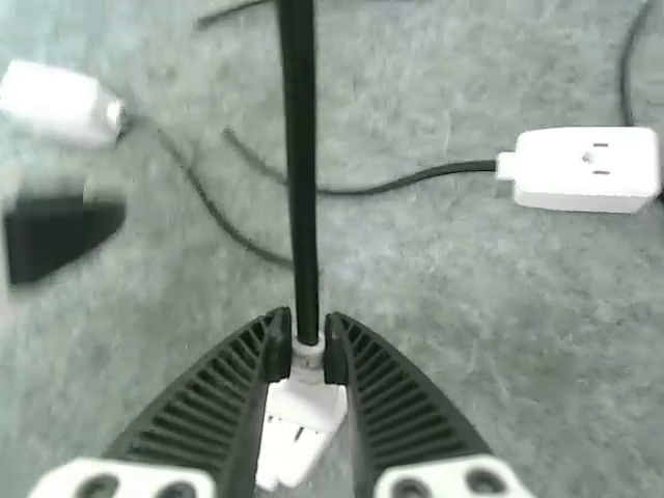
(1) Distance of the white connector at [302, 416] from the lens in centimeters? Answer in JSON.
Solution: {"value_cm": 13.4}
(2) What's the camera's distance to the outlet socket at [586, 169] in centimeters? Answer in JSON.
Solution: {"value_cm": 18.0}
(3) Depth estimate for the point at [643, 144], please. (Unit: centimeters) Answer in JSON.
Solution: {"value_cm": 17.8}
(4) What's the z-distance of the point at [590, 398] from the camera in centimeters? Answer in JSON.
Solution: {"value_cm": 17.3}
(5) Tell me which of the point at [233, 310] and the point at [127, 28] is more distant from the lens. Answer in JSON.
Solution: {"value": "point at [127, 28]"}
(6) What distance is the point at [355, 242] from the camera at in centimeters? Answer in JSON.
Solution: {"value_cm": 20.7}
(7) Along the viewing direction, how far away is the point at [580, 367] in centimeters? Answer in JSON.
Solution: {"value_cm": 17.7}
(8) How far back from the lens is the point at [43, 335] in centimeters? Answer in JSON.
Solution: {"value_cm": 21.4}
